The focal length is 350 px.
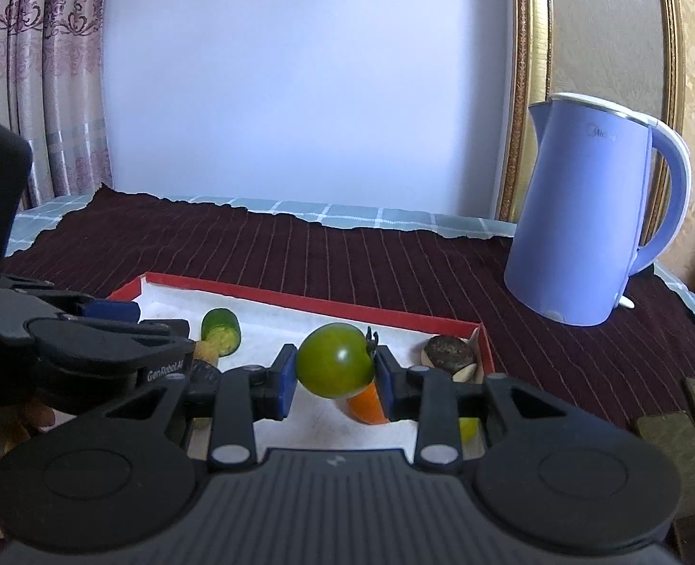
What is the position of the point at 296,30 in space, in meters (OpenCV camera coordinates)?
(-0.113, -0.575, 0.656)

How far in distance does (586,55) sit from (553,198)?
1.471ft

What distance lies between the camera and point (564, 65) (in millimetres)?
478

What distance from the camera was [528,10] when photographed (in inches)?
17.18

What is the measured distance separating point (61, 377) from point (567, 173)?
0.388 meters

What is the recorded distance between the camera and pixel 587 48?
444 mm

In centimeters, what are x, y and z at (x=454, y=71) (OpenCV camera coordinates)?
(23.0, -43.9, 62.7)

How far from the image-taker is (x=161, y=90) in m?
0.799

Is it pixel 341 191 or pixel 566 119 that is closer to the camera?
pixel 566 119

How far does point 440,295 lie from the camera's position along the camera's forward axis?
1.185 feet

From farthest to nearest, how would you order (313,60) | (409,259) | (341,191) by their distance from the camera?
(341,191), (313,60), (409,259)

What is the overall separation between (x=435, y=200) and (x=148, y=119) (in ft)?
2.773

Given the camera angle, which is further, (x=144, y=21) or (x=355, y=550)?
(x=144, y=21)

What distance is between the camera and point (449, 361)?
239 millimetres

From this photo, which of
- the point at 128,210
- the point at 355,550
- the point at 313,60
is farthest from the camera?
the point at 313,60

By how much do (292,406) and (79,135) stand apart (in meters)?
1.202

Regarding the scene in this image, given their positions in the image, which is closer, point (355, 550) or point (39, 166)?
point (355, 550)

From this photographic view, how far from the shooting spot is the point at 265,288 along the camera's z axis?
357 mm

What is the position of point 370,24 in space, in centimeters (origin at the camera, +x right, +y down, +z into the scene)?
(5.5, -55.4, 61.6)

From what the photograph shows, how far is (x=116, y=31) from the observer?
72.3 centimetres

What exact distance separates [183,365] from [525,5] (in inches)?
28.77

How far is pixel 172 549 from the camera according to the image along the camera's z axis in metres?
0.034

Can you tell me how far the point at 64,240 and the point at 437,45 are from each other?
798 mm
